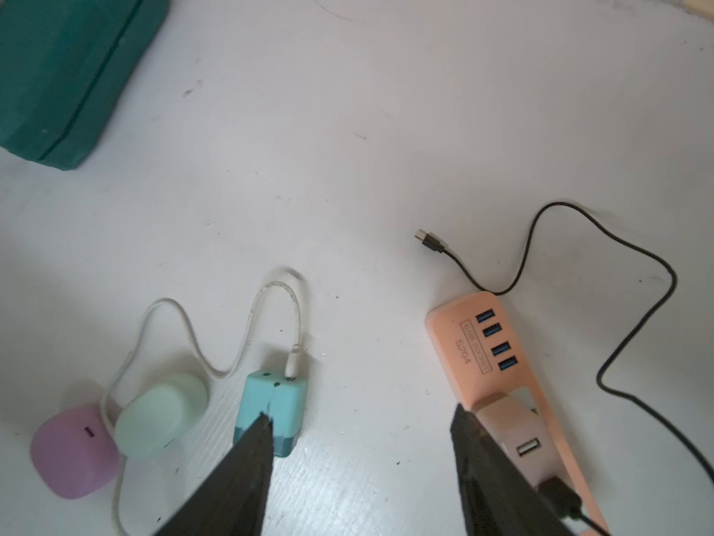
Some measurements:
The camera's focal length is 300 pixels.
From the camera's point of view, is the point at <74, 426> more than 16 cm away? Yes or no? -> Yes.
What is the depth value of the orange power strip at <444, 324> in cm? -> Approximately 20.4 cm.
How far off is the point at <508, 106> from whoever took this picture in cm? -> Approximately 25.7 cm.
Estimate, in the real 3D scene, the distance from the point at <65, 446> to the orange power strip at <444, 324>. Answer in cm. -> Approximately 28.1 cm.
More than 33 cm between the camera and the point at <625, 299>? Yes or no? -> No.
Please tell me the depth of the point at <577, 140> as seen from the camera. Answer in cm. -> Approximately 24.9 cm.
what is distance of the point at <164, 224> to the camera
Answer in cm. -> Approximately 26.0 cm.
